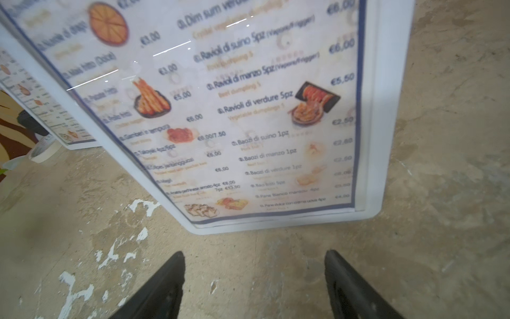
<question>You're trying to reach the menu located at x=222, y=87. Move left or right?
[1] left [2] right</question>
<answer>[1] left</answer>
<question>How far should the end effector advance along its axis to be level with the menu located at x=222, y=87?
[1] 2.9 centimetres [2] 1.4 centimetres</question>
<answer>[1] 2.9 centimetres</answer>
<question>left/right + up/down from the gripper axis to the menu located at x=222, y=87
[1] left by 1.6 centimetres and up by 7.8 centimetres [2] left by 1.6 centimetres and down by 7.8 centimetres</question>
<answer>[1] left by 1.6 centimetres and up by 7.8 centimetres</answer>
